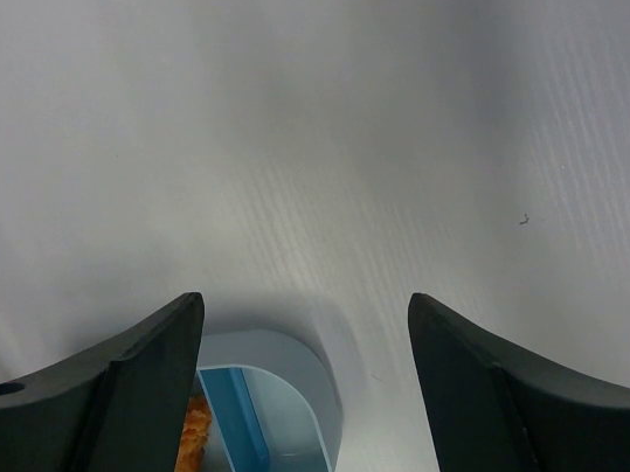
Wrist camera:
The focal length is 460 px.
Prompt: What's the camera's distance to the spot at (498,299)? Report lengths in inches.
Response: 8.8 in

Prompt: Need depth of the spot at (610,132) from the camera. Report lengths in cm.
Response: 19.1 cm

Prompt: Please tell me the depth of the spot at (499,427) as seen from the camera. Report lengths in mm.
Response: 80 mm

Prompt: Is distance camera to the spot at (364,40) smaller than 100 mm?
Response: Nope

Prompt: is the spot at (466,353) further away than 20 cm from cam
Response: Nope

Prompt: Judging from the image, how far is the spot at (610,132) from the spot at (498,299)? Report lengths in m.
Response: 0.088 m

